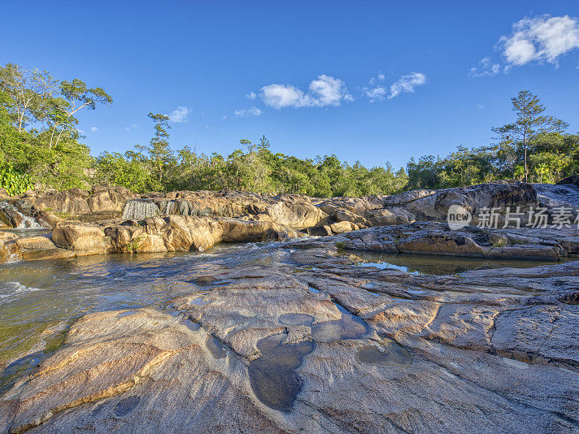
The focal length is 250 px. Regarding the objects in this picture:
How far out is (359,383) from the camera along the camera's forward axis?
2.30 meters

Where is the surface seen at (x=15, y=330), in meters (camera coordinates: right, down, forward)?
(-4.05, 1.69, 3.99)

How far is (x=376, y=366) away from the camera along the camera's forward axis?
256 centimetres

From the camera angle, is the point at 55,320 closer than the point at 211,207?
Yes

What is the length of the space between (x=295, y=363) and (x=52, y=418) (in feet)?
6.57

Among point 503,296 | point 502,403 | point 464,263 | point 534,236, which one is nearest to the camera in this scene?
point 502,403

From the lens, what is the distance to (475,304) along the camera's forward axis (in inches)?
160

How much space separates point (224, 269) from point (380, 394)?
6615mm

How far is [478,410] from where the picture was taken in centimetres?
186

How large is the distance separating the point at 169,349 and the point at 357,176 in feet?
171

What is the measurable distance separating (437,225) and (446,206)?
1234 cm

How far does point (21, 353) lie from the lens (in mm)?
3184

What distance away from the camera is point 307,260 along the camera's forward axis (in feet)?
30.1

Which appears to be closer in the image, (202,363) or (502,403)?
(502,403)

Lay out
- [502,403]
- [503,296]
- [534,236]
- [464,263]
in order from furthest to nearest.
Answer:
1. [534,236]
2. [464,263]
3. [503,296]
4. [502,403]

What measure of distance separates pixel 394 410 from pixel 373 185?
154ft

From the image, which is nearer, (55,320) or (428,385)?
(428,385)

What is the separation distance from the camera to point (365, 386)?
7.35 ft

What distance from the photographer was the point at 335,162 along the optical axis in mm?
55334

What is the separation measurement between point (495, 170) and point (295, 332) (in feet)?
179

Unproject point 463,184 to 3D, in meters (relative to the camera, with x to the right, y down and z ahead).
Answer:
(30.02, -5.64, 41.80)

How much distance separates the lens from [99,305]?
5.11 m

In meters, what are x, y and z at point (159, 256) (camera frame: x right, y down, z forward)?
(-5.80, 1.78, 11.72)
